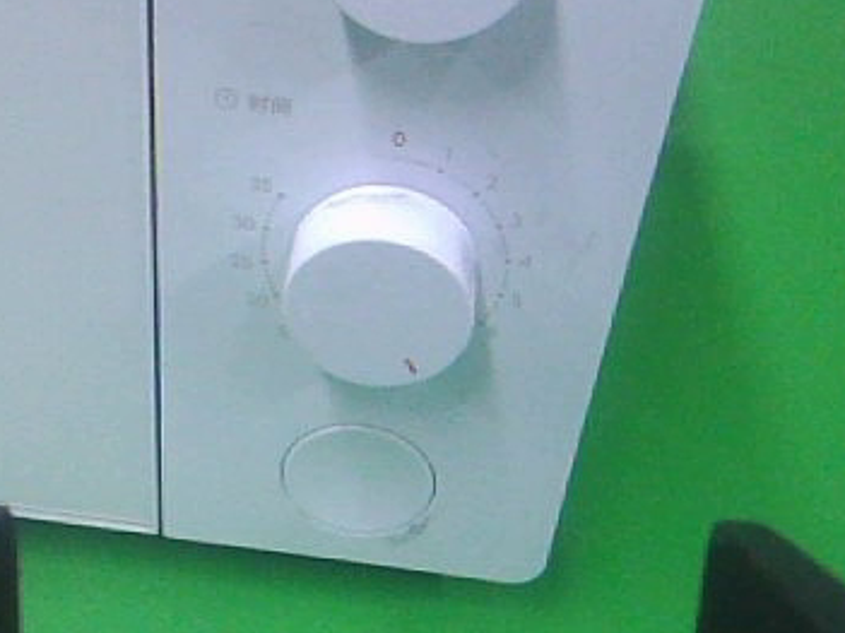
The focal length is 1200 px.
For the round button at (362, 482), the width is 3.4 centimeters.
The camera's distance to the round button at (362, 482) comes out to 27.2 centimeters.
